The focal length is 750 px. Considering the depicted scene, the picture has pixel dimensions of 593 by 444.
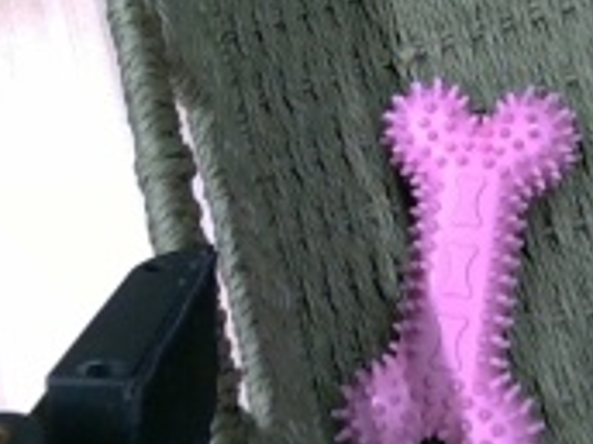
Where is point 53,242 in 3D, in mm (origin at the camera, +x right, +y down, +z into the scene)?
(-87, 8, 275)

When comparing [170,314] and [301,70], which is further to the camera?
[301,70]

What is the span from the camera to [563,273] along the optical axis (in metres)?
0.233

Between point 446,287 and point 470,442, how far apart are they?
0.141ft

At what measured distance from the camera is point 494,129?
0.718 feet

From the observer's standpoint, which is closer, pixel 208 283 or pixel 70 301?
pixel 208 283

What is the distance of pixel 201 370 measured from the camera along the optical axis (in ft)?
0.296

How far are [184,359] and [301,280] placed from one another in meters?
0.165

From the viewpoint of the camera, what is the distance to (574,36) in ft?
0.821

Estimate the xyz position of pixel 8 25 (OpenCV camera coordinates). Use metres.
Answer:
(-0.112, -0.076, 0.300)

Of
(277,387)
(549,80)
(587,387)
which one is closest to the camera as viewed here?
(277,387)

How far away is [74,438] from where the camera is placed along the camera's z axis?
0.070 m

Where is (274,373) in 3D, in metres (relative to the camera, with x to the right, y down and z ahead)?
(-0.005, 0.038, 0.188)

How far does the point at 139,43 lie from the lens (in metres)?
0.147

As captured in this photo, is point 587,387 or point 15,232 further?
point 15,232

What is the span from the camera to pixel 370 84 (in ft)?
0.851

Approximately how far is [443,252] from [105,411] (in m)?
0.156

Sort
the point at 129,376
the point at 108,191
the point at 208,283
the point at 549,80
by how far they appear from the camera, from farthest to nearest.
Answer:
the point at 108,191 → the point at 549,80 → the point at 208,283 → the point at 129,376

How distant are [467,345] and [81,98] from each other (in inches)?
6.72

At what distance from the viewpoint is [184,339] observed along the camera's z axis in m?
0.084

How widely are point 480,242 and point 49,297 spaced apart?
153 mm

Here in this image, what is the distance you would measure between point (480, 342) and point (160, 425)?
0.483 ft

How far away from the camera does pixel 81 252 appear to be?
0.271 metres
